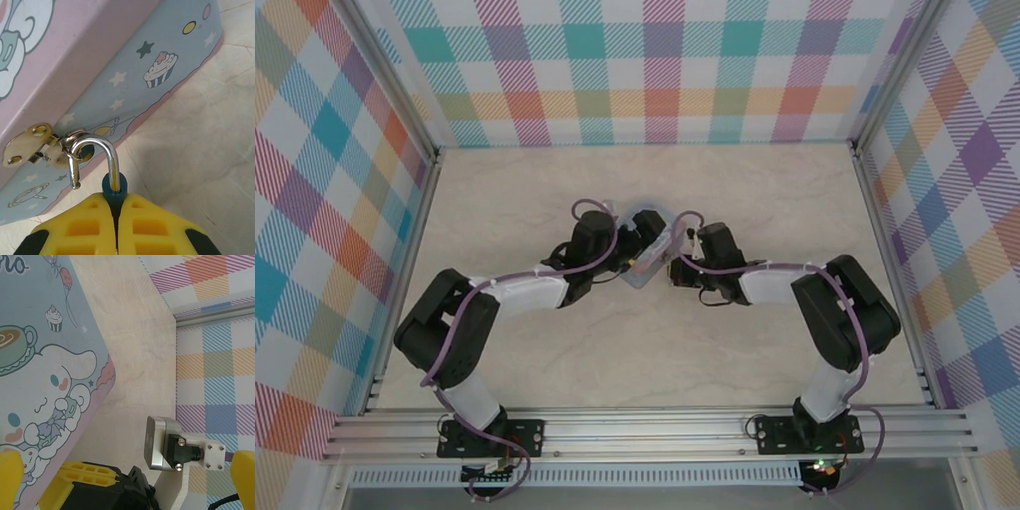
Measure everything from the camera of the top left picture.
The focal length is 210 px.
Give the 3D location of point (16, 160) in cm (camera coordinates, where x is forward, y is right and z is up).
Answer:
(6.9, -3.8, -1.1)

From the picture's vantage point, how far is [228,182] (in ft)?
0.316

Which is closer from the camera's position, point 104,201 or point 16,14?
point 16,14

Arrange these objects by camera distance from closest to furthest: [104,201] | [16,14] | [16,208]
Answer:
[16,14] → [104,201] → [16,208]

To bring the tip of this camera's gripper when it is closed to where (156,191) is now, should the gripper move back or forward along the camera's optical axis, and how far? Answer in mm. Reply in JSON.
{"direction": "forward", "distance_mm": 19}

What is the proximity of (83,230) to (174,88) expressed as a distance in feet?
0.253

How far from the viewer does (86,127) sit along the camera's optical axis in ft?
0.274

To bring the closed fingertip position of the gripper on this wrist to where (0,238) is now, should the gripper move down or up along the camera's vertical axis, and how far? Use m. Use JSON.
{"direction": "down", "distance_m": 0.060}

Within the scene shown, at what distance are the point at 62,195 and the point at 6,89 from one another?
0.094 metres

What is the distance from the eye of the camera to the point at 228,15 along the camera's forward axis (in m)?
0.105

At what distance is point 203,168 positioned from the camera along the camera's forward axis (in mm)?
102

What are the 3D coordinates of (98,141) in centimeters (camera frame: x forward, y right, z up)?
(7.8, -1.1, -0.5)

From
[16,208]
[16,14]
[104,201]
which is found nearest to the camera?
[16,14]

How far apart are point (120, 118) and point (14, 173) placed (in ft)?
0.163

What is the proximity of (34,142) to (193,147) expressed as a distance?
0.074 meters

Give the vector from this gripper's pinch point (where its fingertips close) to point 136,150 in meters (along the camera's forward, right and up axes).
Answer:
(0.027, 0.010, 0.022)

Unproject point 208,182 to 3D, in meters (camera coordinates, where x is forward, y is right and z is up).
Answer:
(0.100, 0.038, -0.026)

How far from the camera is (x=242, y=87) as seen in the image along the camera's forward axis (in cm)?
9.9

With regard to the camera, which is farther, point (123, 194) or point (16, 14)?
point (123, 194)

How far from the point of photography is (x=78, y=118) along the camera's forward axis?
0.246 ft

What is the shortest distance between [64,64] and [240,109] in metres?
0.081

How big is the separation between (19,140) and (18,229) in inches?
5.29

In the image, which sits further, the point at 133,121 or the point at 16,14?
the point at 133,121

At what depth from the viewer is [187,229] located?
0.212 feet

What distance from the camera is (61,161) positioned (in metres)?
0.089

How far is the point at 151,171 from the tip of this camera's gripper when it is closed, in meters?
0.030

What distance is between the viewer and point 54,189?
0.116 metres
